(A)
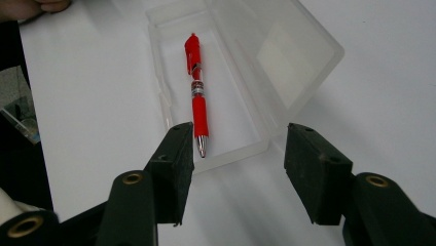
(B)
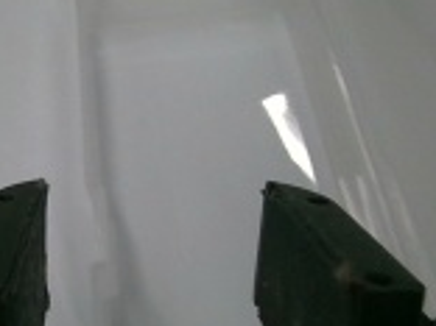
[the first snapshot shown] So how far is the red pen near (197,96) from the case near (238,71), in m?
0.051
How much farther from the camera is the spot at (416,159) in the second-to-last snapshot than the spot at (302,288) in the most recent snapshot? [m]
0.065
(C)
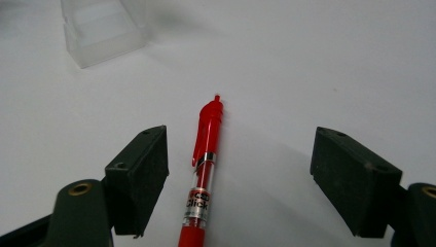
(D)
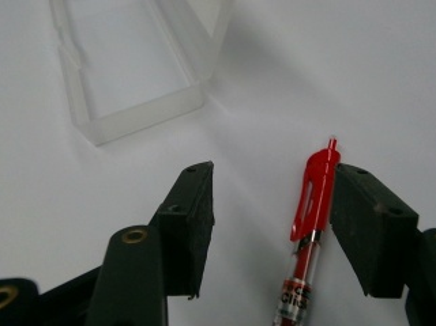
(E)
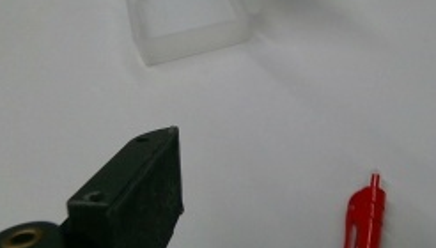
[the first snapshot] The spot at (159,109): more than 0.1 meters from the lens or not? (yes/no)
Yes.
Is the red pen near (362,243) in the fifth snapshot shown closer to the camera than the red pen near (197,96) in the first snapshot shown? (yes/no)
Yes.
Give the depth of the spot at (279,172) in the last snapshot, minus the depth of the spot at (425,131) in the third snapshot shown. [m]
0.052
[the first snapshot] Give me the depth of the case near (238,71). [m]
0.218
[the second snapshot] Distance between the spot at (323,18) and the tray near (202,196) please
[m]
0.081
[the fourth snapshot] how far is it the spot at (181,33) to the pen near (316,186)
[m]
0.140
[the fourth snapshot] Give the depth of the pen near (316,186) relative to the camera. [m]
0.137
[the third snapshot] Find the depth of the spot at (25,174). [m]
0.151
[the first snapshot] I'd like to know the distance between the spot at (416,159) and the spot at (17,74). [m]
1.978
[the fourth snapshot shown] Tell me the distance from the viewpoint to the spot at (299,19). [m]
0.217
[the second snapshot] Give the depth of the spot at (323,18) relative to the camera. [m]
0.216
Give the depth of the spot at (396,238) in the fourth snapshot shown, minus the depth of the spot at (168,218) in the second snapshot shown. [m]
-0.105
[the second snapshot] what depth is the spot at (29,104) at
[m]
0.189
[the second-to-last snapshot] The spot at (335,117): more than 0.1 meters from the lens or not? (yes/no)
Yes.
